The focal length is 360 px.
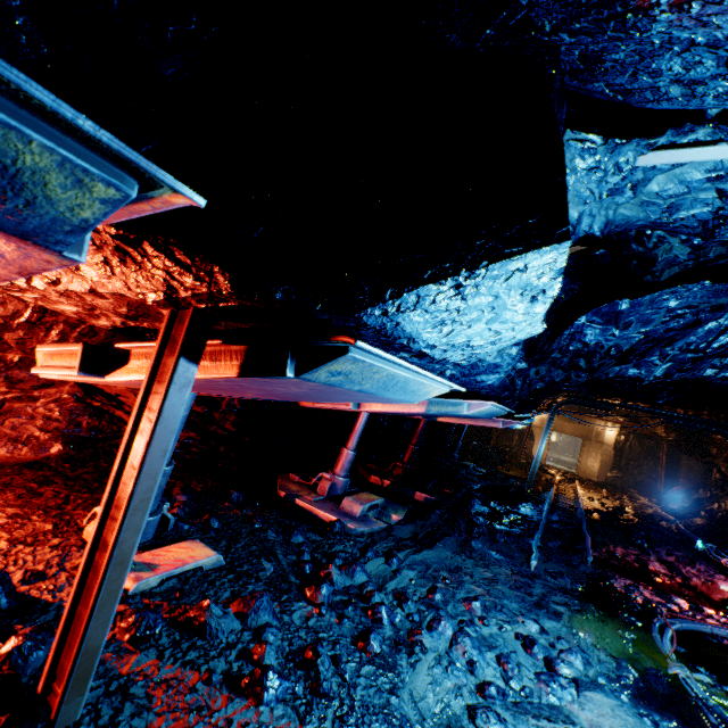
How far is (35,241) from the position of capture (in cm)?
90

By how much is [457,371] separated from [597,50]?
3016mm

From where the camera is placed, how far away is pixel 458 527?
6.61 m

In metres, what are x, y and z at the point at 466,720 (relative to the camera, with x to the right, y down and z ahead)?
(0.71, 2.46, 2.51)

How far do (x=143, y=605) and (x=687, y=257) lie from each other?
6246 mm

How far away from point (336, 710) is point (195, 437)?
15.0 ft

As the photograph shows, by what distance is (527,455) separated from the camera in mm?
23062

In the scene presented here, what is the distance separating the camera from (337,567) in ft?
13.2

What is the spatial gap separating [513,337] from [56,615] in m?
3.35

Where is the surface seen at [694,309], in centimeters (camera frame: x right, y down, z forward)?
(426, -70, 469)

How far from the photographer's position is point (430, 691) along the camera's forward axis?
269 centimetres

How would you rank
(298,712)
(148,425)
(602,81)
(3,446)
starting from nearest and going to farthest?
(602,81), (148,425), (298,712), (3,446)

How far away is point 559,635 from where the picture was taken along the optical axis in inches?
156

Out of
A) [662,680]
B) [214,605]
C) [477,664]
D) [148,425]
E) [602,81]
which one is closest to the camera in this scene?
[602,81]

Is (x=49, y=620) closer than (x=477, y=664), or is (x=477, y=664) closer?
(x=49, y=620)

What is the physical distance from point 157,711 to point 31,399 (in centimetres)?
399

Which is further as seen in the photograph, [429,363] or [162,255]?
[429,363]

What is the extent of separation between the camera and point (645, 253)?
15.4 ft

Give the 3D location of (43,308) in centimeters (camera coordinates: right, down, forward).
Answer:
(-340, -58, 386)

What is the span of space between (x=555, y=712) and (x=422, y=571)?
1.88m

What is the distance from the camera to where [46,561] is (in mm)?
2666

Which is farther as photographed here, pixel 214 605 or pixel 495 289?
pixel 214 605

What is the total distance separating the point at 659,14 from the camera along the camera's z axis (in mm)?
965
